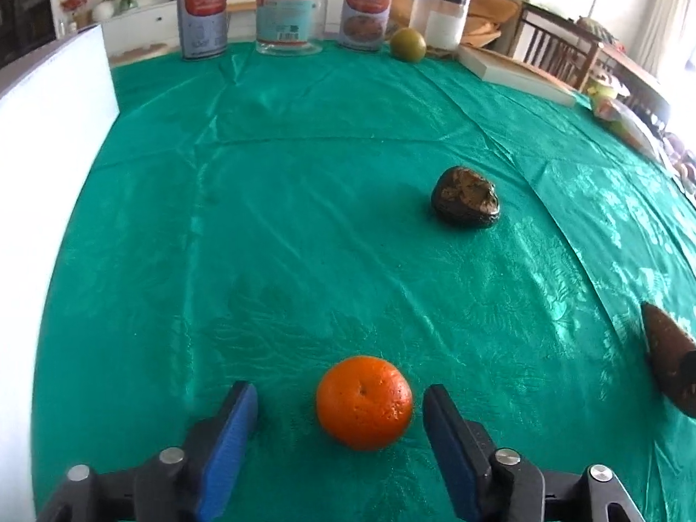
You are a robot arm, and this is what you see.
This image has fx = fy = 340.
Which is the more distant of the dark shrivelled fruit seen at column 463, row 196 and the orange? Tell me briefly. The dark shrivelled fruit is the more distant one.
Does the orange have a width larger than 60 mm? no
